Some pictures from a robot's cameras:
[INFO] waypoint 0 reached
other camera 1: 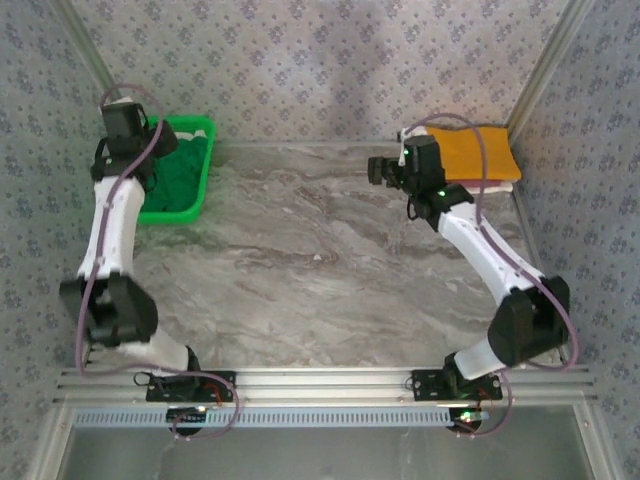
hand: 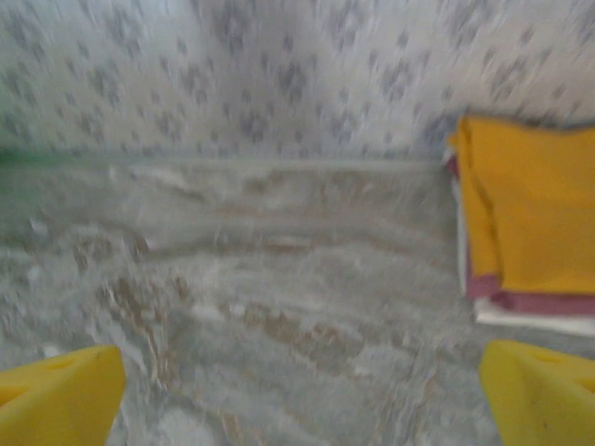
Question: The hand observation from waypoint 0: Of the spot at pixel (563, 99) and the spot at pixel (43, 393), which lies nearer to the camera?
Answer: the spot at pixel (43, 393)

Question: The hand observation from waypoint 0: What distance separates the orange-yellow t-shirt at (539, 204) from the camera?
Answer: 0.342 meters

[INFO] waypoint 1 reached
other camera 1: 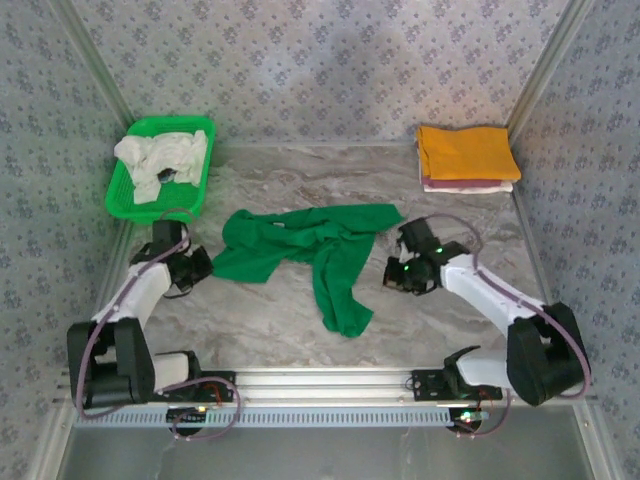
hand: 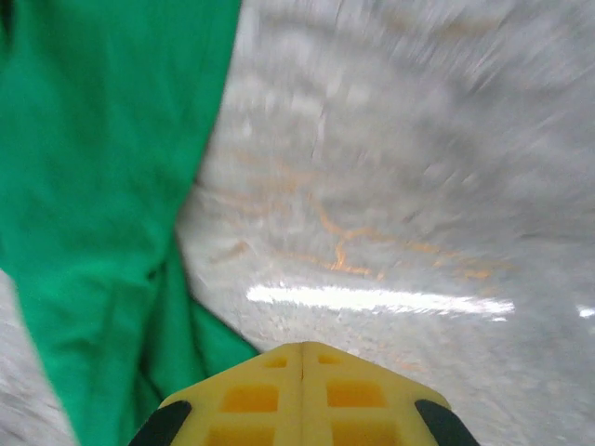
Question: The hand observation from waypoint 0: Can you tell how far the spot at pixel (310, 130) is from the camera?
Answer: 0.465 meters

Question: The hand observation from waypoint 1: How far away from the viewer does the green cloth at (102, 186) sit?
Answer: 0.174 meters

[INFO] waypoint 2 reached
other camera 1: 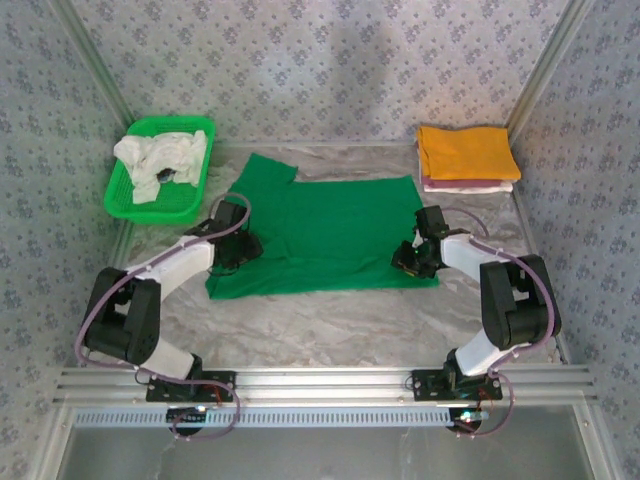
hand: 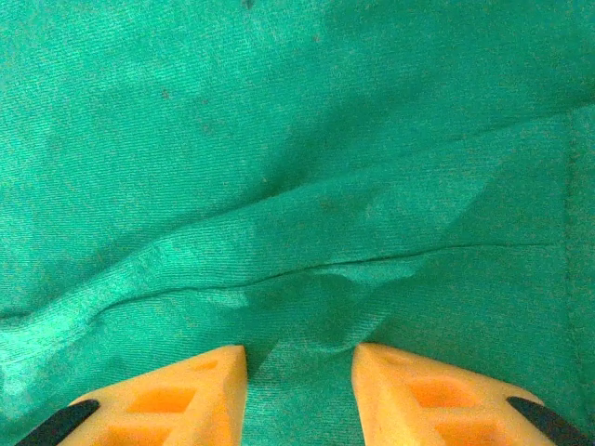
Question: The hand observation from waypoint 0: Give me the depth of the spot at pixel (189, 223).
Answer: 0.435 meters

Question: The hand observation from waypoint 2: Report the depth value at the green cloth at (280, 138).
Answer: 0.086 meters

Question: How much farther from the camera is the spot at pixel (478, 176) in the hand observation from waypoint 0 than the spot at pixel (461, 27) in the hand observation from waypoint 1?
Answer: 0.257 meters

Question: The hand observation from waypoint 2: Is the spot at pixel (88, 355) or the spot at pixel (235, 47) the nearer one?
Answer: the spot at pixel (235, 47)

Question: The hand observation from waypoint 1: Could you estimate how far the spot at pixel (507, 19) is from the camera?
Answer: 0.105 meters

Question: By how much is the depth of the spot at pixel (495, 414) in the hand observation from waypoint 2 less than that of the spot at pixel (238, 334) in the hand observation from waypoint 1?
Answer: 0.119 meters

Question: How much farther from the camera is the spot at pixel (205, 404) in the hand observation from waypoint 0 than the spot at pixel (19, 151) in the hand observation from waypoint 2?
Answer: 0.214 meters

